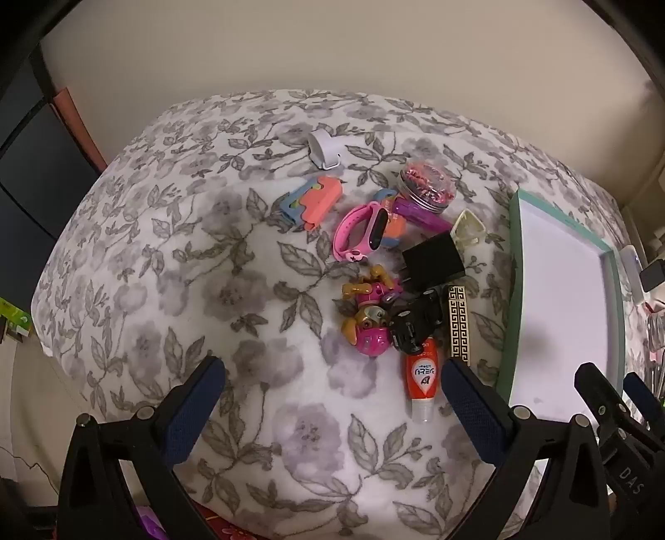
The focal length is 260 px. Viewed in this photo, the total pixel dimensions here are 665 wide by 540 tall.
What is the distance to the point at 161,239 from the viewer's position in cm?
28.4

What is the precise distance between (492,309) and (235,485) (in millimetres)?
306

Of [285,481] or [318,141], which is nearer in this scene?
[285,481]

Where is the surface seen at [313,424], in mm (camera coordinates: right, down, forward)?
(-15, 118, 194)

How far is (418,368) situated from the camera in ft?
0.635

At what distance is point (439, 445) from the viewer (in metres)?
0.179

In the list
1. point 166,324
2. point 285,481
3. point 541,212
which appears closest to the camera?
point 285,481

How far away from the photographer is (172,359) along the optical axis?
21.9 centimetres

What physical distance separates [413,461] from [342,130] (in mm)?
445

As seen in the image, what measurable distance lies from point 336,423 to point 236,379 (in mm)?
97

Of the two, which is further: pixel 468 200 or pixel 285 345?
pixel 468 200

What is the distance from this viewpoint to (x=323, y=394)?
0.672 feet

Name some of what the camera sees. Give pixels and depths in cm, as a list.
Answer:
- orange-and-blue toy [316,200]: 26.8 cm
- round tin [428,185]: 24.8 cm
- black charger [434,259]: 21.5 cm
- gold-patterned bar [457,324]: 20.9 cm
- black toy car [415,324]: 19.1 cm
- white clip [325,153]: 28.8 cm

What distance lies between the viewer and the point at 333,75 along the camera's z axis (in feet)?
1.333

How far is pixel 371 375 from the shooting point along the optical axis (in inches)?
8.27

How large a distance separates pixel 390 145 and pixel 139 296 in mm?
404

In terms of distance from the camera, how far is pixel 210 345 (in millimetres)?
225

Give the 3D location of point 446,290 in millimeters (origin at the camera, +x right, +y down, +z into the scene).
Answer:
(110, 5, 228)
